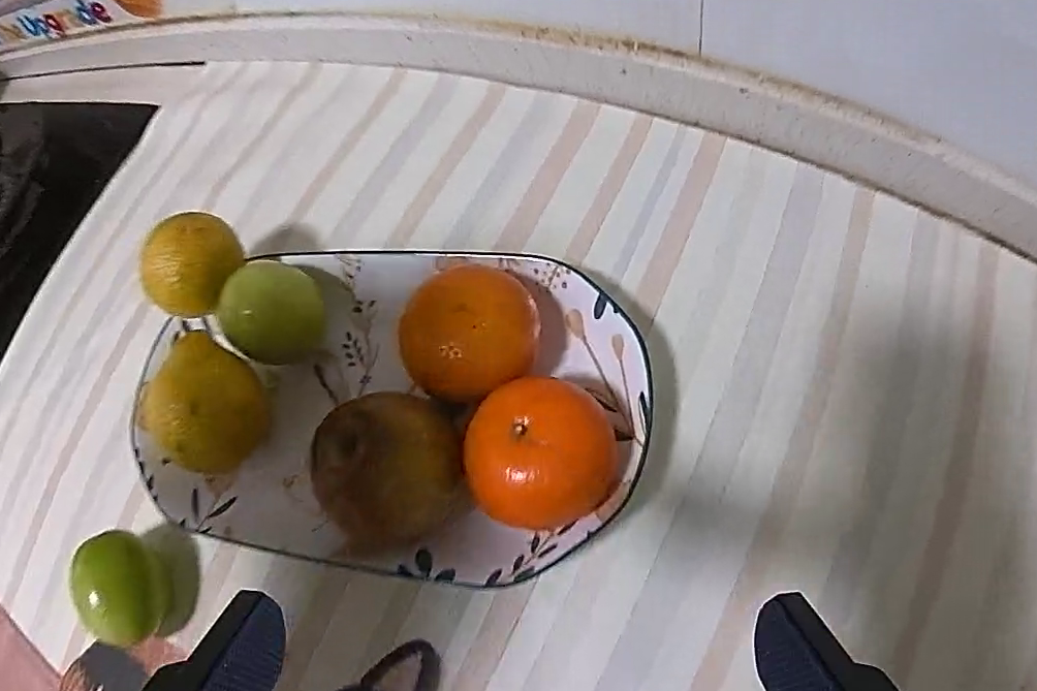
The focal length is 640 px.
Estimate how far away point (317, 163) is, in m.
0.38
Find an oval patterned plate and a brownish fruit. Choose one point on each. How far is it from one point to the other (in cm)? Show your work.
Oval patterned plate: pixel (265, 507), depth ~ 29.4 cm
Brownish fruit: pixel (386, 461), depth ~ 23.7 cm
Gap in the image plane ~ 7.8 cm
Depth gap = 29.4 - 23.7 = 5.7 cm
Distance = sqrt(gap in the image plane**2 + depth gap**2) = sqrt(7.8**2 + 5.7**2) = 9.7 cm
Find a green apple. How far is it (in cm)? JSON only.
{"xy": [272, 312], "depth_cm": 28.3}
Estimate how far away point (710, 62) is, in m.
0.30
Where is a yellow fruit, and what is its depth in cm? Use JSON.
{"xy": [191, 251], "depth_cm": 27.9}
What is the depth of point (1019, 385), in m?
0.26
